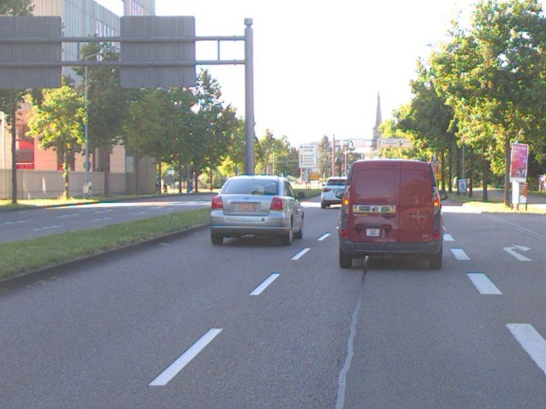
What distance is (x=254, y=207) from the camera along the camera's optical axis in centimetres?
2236

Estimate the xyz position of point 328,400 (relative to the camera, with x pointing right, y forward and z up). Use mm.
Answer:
(392, 7534, -1303)

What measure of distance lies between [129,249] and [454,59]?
102 ft

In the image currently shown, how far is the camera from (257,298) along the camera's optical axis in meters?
13.6

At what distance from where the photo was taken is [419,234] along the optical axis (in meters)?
16.9

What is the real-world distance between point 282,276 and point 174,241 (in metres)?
8.56

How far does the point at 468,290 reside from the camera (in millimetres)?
14482

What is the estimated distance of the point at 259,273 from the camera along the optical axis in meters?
17.1

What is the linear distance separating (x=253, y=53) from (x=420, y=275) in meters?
31.4

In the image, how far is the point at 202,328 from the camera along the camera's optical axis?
11078 millimetres

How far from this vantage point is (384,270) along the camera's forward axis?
58.3 ft

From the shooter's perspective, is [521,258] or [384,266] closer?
[384,266]

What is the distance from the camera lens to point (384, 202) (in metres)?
16.9

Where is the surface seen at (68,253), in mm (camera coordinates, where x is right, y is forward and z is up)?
(-3187, 17485, -726)

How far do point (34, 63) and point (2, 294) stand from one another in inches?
1407

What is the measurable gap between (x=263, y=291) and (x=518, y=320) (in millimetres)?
4169

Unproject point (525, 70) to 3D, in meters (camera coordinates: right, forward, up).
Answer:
(11.21, 46.67, 5.70)

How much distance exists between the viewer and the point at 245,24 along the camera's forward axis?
47.0 m

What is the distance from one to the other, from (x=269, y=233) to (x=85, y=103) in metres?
51.0
